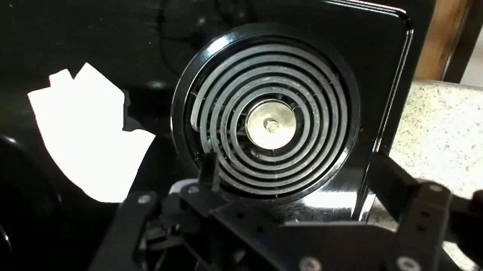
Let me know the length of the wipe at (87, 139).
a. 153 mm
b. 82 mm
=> a.
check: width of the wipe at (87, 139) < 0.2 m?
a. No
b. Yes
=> b.
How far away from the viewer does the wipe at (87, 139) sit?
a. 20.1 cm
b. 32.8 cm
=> b.
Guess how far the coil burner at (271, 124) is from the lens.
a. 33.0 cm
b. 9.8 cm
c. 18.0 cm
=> a.
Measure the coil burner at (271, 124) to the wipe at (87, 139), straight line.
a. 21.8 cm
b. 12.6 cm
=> a.
